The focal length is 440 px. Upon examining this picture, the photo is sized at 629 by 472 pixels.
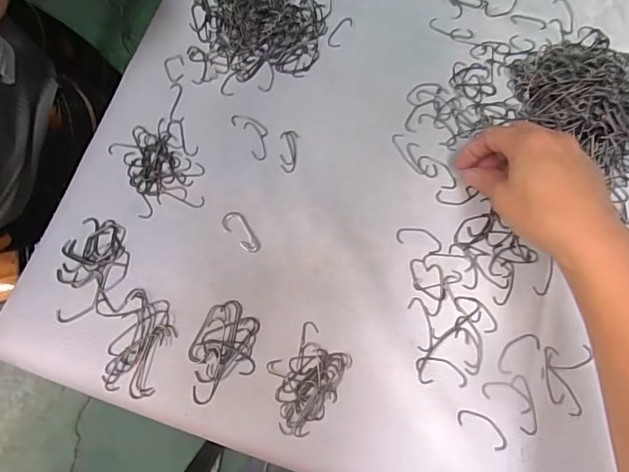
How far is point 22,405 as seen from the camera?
1.033 metres

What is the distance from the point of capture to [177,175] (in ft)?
1.179

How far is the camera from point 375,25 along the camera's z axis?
1.322 feet

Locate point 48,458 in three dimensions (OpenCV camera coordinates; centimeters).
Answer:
(-60.8, 51.0, 100.1)

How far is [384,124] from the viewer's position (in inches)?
14.84

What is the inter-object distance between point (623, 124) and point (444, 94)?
0.140m

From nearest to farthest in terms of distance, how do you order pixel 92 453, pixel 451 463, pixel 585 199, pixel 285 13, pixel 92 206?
pixel 585 199
pixel 451 463
pixel 92 206
pixel 285 13
pixel 92 453

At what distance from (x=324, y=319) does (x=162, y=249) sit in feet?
0.453

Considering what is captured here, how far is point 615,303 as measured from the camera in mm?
226

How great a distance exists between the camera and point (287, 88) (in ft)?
1.261

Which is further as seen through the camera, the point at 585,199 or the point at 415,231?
the point at 415,231

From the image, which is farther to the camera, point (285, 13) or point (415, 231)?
point (285, 13)

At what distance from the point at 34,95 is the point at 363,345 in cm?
41.0

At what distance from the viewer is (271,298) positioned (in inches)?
13.23

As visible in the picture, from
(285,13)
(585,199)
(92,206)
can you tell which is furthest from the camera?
(285,13)

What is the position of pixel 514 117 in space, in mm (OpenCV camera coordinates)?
(175, -103, 382)

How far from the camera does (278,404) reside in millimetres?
315

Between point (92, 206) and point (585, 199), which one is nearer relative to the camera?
point (585, 199)

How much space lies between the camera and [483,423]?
319mm

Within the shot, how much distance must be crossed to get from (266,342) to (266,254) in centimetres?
6.7

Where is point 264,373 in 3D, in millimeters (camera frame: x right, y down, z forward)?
(-37, 101, 321)

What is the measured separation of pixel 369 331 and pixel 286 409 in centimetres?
8.3

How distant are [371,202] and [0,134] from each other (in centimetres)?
34.6
